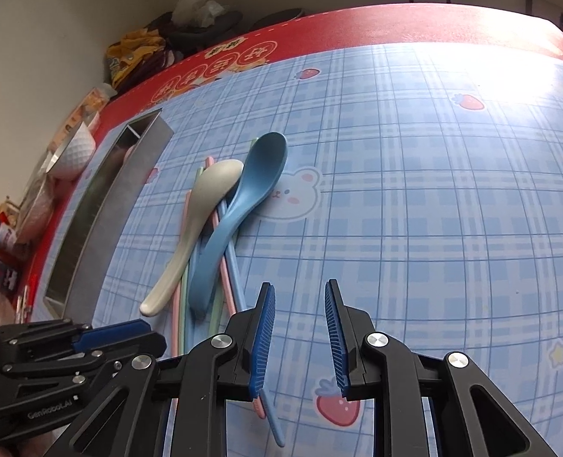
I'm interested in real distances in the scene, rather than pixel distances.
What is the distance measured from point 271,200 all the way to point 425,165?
0.380 ft

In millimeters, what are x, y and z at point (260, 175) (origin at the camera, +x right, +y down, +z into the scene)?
(-15, -39, 193)

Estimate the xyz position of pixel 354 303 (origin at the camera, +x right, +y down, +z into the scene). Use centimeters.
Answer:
(4.0, 4.2, 13.9)

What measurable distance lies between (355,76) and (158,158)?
253 millimetres

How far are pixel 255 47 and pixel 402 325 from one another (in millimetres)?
460

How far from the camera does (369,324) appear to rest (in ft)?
0.285

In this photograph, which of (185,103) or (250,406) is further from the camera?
(185,103)

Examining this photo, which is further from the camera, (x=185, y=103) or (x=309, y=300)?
(x=185, y=103)

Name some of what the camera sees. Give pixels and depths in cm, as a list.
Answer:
- tray (105, 218): 24.0 cm
- cream spoon (191, 226): 19.6 cm

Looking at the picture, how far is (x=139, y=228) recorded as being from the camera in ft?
0.826

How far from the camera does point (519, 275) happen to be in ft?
0.338

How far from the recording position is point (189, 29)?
0.802m

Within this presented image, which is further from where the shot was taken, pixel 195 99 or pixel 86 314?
pixel 195 99

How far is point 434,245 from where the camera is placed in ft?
0.442

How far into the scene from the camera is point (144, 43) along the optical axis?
2.434 ft

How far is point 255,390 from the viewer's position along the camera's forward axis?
2.56 inches

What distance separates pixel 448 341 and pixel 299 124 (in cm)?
20.6

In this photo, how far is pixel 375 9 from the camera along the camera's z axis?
0.322 metres
